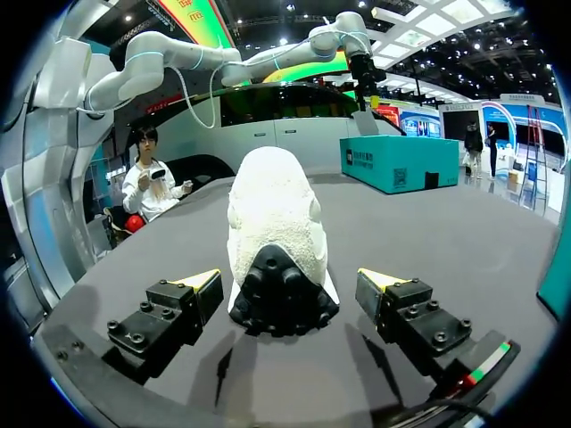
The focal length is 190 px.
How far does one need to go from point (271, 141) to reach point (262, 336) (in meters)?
2.564

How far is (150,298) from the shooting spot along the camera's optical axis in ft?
0.204

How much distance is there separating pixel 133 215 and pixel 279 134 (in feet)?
6.690

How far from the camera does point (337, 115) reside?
2.431 m

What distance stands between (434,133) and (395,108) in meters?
1.827

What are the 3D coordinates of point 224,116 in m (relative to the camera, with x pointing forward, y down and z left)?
(2.338, -1.251, 0.913)

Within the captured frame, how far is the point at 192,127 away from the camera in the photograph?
91.40 inches

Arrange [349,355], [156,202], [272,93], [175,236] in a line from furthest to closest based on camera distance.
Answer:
1. [272,93]
2. [156,202]
3. [175,236]
4. [349,355]

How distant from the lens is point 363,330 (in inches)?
4.38

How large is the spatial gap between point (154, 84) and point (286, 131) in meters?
2.252

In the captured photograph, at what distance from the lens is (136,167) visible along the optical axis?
1079mm

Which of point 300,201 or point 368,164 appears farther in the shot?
point 368,164

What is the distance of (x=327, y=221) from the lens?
1.030ft

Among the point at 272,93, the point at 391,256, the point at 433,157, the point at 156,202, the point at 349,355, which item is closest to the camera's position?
the point at 349,355

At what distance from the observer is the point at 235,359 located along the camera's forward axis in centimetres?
9.6

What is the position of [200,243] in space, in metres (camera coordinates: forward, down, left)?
(0.277, 0.062, 0.144)

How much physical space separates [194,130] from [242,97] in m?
0.838

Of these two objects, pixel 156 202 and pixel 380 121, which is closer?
pixel 156 202

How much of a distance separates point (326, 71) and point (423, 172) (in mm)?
6193

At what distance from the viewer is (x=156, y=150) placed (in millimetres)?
2352

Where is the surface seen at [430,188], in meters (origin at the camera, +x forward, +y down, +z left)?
(0.410, -0.046, -0.384)

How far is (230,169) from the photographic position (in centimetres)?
254.2

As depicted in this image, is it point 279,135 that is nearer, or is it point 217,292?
point 217,292
